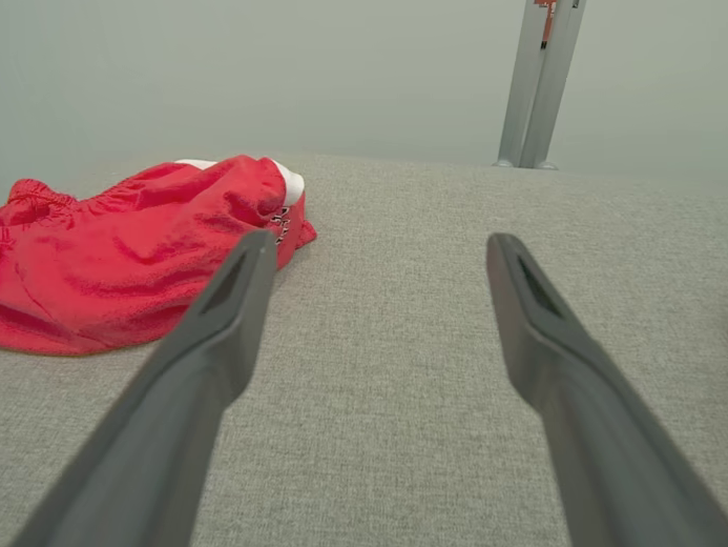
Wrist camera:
lens-to-point at (84, 338) distance - 0.255 m
lens-to-point at (334, 198) distance - 0.391 m
lens-to-point at (541, 39) distance - 0.672 m
lens-to-point at (5, 310) distance - 0.264 m
lens-to-point at (323, 532) distance - 0.200 m
lens-to-point at (449, 392) distance - 0.246 m
true distance the point at (334, 198) to the point at (541, 39) - 0.468 m
depth to the point at (185, 355) - 0.075 m
